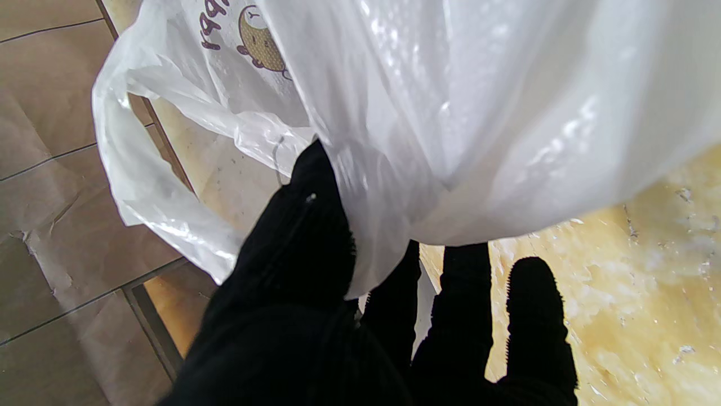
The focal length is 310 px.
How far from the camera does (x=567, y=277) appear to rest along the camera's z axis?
23.9 centimetres

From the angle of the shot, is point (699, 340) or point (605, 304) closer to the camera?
point (699, 340)

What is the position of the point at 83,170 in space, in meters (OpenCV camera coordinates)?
(-0.433, -0.059, 0.481)

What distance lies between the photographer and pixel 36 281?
1.449 feet

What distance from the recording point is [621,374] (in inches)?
9.02

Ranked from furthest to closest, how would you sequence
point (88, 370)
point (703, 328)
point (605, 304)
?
1. point (88, 370)
2. point (605, 304)
3. point (703, 328)

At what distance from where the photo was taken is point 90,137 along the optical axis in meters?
0.491

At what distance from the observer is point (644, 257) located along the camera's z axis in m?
0.174

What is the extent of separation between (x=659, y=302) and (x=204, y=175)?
560 mm

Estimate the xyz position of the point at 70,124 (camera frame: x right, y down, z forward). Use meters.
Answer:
(-0.463, -0.134, 0.488)

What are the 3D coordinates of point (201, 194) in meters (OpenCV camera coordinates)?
(-0.258, -0.022, 0.508)

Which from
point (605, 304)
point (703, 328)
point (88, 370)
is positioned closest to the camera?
point (703, 328)

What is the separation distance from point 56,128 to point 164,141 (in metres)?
0.157

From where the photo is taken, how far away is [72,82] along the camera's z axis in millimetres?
501

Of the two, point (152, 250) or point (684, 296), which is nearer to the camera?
point (684, 296)

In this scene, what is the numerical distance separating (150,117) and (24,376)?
1.375 feet

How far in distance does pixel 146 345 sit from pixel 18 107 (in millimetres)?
427

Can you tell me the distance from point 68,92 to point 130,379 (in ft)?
1.529

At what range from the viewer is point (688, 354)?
0.173m

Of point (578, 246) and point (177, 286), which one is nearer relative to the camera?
point (578, 246)

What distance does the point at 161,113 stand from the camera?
526mm

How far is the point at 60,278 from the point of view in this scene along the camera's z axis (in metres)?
0.450

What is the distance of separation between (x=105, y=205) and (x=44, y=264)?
11.5cm
